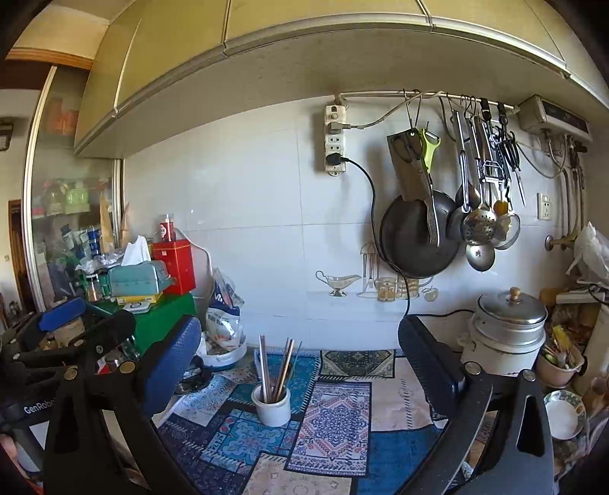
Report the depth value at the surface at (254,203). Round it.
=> 70 centimetres, roughly.
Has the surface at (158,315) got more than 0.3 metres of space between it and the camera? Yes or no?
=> Yes
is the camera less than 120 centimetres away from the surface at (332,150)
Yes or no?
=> Yes
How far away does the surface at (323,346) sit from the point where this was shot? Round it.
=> 72 centimetres.
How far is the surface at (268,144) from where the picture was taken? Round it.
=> Depth: 65 centimetres.
